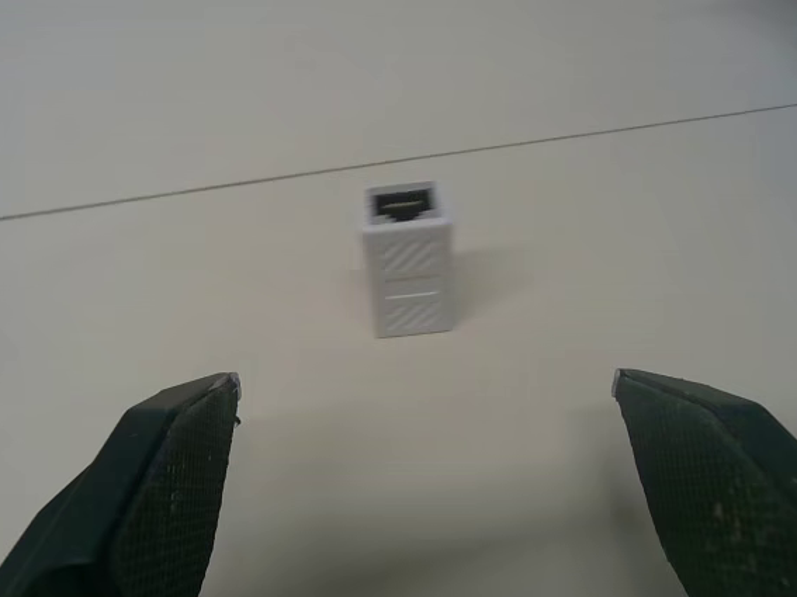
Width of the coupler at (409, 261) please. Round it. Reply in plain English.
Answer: To grasp the coupler at (409, 261), the gripper must open about 2 cm.
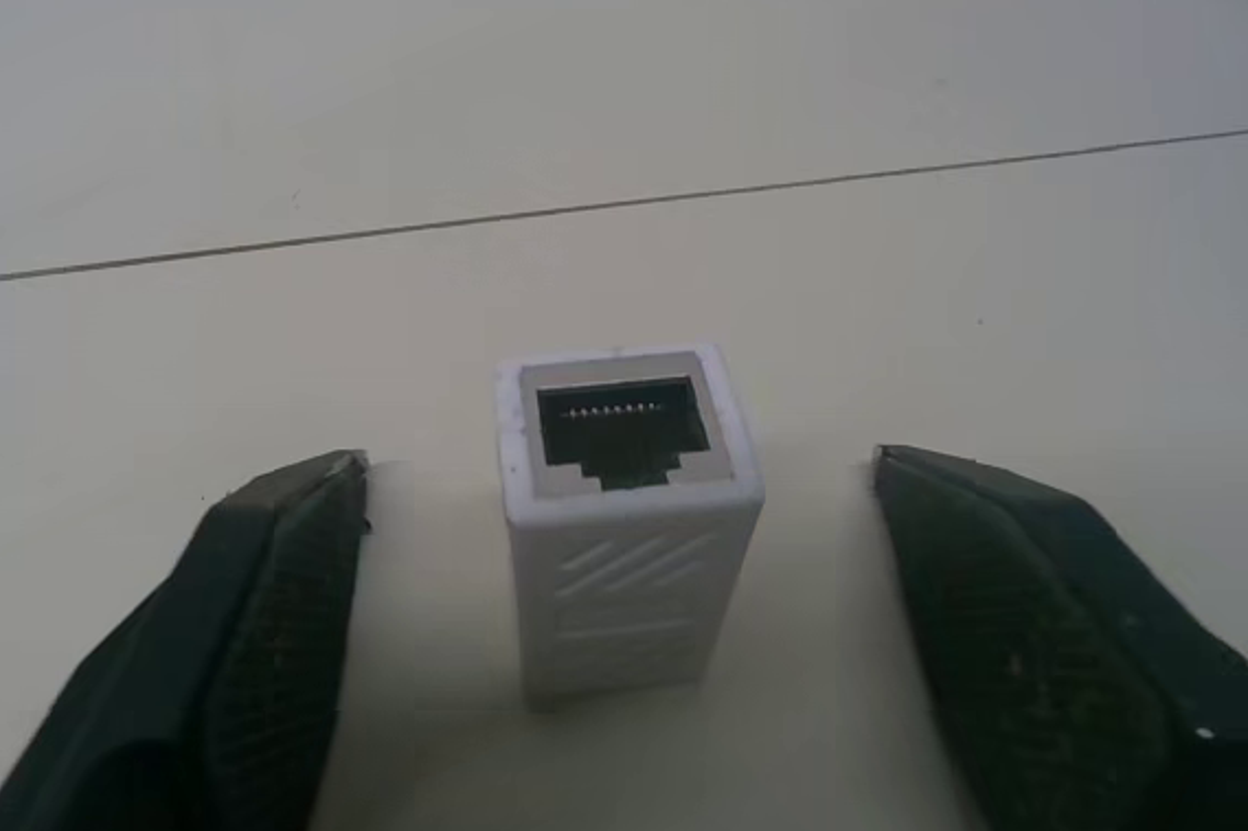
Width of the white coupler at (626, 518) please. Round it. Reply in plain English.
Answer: To grasp the white coupler at (626, 518), the gripper must open about 2 cm.
